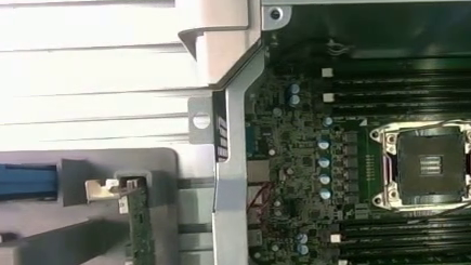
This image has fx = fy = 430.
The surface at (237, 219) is 166mm above the table.
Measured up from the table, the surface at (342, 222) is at 17mm.
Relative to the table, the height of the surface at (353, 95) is 18mm.
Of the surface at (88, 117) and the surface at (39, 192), the surface at (39, 192) is higher.
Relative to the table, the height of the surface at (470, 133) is 18mm.
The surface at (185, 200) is 0mm above the table.
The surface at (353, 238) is 16mm above the table.
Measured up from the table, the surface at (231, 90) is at 150mm.
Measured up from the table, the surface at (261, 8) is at 162mm.
